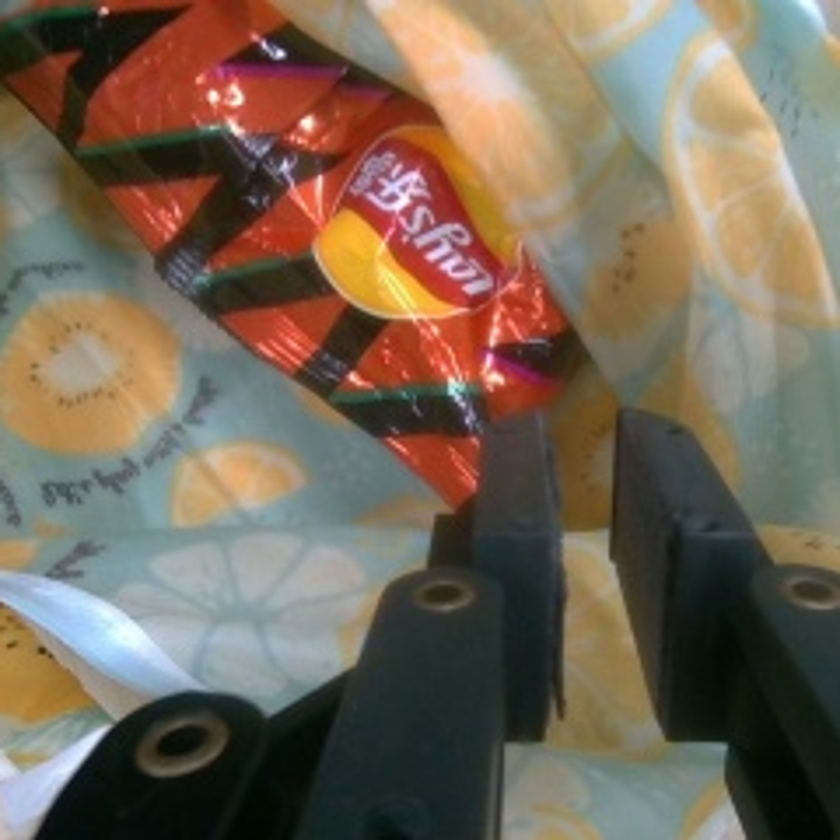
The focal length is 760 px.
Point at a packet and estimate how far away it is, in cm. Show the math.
Location: (285, 180)
Edge pixels: (189, 299), (370, 77)
Span in the image = √((370 - 189)² + (299 - 77)²) = 286 px
True span ≈ 6.6 cm
Depth = focal length · true span / span in the image = 760 · 6.6 / 286 = 17.5 cm
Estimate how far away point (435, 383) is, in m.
0.165
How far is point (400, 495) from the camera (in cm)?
18.3
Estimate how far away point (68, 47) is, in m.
0.179
